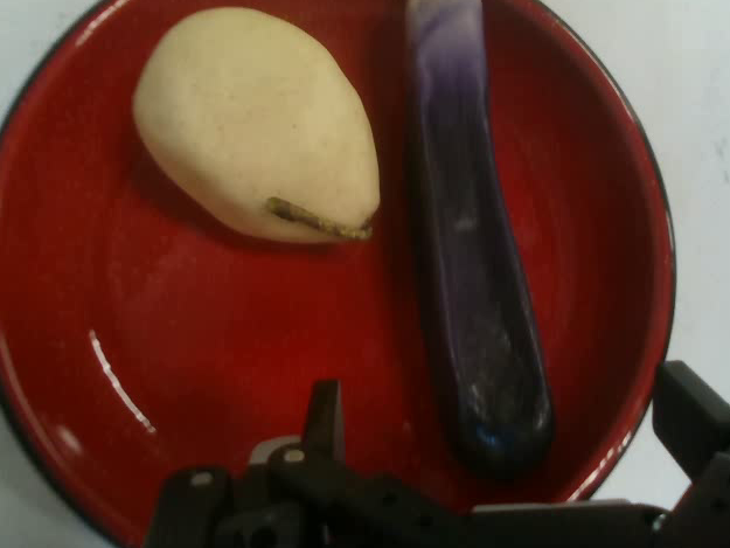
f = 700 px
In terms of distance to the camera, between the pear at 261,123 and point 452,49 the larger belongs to point 452,49.
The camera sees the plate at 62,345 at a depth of 0.250 metres.
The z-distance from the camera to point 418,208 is 0.269 metres.
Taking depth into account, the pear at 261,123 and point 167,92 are 0.032 metres apart.
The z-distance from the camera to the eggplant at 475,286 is 0.257 metres.
